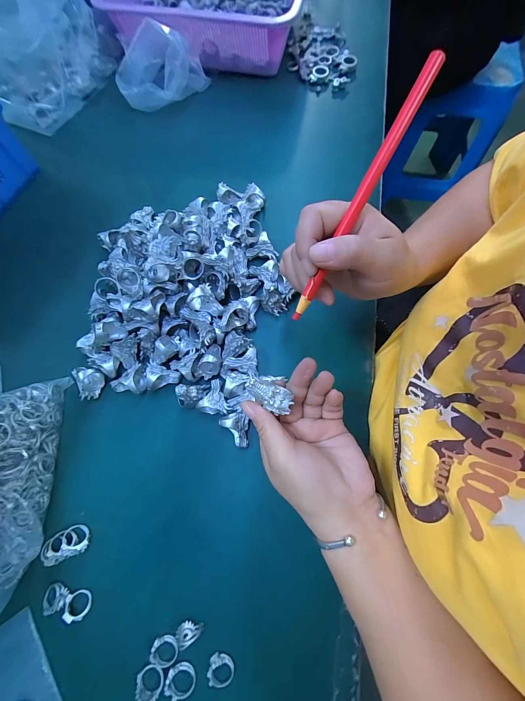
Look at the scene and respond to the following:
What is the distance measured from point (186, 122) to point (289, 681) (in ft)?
2.185

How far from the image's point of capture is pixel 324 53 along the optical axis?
43.2 centimetres

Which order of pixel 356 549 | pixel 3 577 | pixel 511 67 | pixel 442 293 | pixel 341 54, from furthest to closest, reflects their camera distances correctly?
pixel 511 67, pixel 341 54, pixel 3 577, pixel 442 293, pixel 356 549

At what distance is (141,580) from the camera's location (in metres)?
0.269

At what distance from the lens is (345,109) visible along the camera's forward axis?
0.418m

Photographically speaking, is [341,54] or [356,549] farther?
[341,54]

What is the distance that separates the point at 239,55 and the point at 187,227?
301mm

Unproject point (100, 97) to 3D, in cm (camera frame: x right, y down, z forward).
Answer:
(-25.9, -40.5, 46.0)

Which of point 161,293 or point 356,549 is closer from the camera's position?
point 356,549

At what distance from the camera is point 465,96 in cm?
72.7

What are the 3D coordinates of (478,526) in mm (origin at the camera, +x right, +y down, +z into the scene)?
(103, 83, 133)

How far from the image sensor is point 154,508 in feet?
0.949

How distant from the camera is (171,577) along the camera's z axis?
0.269m

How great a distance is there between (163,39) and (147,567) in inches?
25.52

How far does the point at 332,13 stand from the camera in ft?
1.492

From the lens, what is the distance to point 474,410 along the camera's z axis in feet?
0.576

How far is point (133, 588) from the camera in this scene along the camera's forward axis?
26.6 centimetres

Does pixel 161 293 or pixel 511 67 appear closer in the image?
pixel 161 293

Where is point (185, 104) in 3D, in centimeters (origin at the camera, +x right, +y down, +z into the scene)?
(-11.6, -37.4, 43.4)

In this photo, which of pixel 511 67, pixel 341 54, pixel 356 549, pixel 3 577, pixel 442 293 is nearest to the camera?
pixel 356 549

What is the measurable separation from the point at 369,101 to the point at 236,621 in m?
0.662

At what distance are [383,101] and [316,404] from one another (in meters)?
0.484

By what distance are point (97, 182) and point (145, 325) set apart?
0.844 ft
